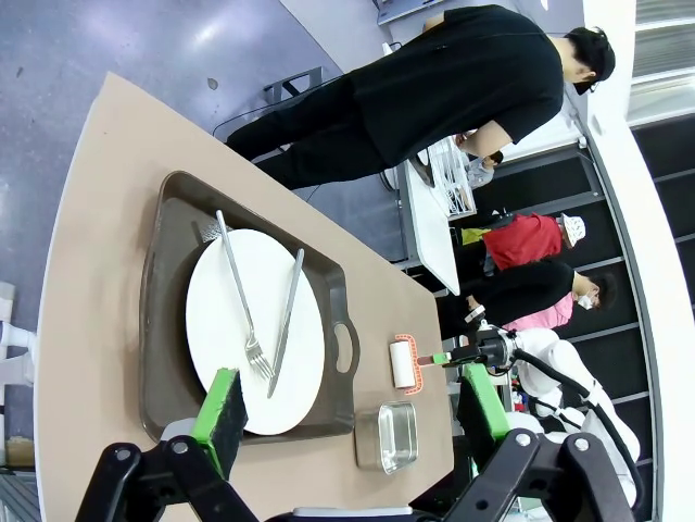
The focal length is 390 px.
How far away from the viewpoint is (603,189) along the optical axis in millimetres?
3347

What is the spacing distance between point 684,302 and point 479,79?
3.197 meters

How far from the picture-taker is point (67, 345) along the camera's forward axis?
0.271 m

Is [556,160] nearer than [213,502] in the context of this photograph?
No

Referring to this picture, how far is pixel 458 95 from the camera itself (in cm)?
101.0

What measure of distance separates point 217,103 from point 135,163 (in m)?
1.654

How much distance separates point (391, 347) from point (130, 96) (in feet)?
2.315

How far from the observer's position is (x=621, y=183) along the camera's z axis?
3124 millimetres

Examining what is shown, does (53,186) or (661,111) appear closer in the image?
(53,186)

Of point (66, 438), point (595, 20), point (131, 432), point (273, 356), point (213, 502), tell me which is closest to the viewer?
point (213, 502)

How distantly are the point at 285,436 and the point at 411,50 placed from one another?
107.6cm

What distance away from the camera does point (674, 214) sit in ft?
9.122

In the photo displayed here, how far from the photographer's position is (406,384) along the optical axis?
83.4 cm

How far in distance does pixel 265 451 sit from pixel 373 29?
3.465 metres

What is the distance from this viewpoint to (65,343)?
27.0 cm

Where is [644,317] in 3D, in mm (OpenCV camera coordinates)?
(2689, 451, 2831)

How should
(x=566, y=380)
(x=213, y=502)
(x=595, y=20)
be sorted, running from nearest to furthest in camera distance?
(x=213, y=502), (x=566, y=380), (x=595, y=20)

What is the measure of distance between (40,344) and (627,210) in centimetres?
407.7

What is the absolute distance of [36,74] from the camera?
3.023ft

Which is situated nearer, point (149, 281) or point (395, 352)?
point (149, 281)

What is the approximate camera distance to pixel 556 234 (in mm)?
2541

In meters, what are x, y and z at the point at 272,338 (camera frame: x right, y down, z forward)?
(-0.098, 0.093, 0.500)

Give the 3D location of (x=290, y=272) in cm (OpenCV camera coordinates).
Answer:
(-8.1, 0.8, 55.8)
